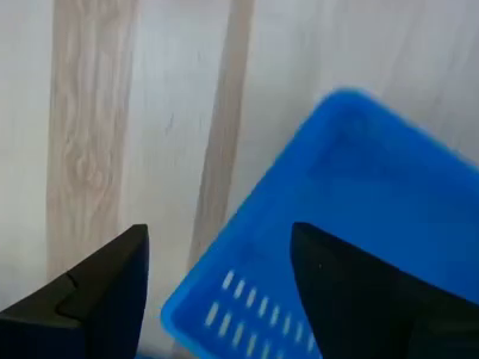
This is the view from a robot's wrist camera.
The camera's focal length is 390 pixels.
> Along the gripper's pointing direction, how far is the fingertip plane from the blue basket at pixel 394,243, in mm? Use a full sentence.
Along where the gripper points, the separation between its tips and the blue basket at pixel 394,243 is 58 millimetres.
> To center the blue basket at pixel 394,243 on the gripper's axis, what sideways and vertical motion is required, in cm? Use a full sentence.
To center the blue basket at pixel 394,243 on the tool axis, the gripper moves 8.6 centimetres to the right and 3.4 centimetres down.
